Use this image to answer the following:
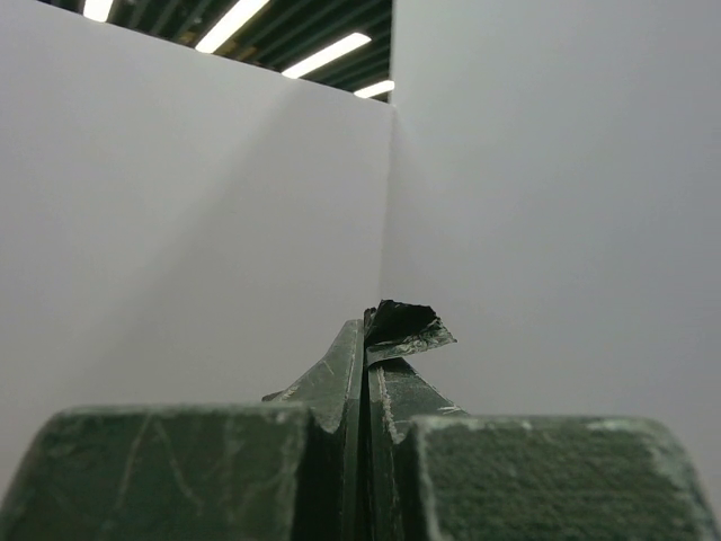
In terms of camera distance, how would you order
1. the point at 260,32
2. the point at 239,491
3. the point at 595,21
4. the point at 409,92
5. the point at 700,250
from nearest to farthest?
1. the point at 239,491
2. the point at 700,250
3. the point at 595,21
4. the point at 409,92
5. the point at 260,32

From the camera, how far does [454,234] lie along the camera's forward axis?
2.280 ft

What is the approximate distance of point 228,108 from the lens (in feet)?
2.20

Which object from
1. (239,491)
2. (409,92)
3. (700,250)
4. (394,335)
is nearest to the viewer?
(239,491)

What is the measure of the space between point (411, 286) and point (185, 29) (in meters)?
3.06

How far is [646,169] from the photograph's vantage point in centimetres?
46.4

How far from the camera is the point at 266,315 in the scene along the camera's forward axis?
0.72 metres

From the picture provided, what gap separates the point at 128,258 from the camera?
607 mm

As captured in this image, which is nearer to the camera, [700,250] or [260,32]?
[700,250]

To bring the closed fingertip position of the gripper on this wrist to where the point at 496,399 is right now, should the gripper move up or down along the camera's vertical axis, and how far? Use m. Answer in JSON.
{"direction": "down", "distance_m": 0.153}

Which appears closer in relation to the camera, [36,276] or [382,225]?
[36,276]

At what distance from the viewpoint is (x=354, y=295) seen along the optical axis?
814mm

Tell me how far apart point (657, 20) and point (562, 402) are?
0.43 metres

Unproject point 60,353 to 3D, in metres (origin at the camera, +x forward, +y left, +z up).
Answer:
(0.564, 0.398, -0.098)

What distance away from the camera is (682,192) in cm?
43.6

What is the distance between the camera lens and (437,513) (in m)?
0.03

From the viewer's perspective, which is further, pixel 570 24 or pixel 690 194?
pixel 570 24

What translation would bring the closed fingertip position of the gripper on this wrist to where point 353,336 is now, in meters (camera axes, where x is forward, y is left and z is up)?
(-0.023, 0.003, 0.001)

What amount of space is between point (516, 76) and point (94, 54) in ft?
1.84

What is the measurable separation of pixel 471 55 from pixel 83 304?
2.151ft

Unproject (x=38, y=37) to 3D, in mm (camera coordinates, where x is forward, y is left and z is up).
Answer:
(541, 408, 295)

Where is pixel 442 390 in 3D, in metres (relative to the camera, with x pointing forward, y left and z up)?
(0.712, -0.117, -0.182)

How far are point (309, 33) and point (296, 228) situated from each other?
2.84m

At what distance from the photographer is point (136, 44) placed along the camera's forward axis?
597 mm

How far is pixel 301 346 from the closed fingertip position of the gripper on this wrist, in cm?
63.3

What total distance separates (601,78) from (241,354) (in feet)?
2.03

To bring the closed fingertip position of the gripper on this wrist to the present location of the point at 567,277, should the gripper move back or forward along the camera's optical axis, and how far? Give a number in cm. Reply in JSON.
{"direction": "forward", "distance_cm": 38.7}
